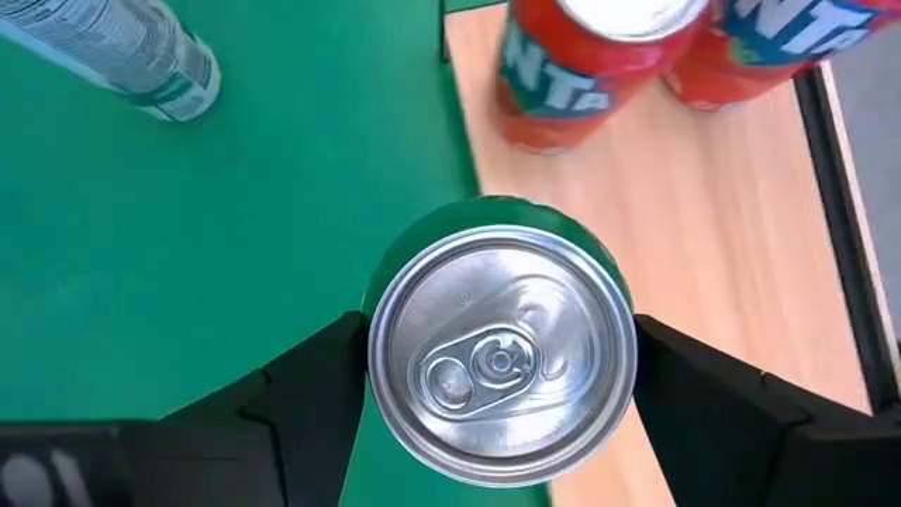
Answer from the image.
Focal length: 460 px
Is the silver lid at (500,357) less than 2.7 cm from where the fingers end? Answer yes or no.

Yes.

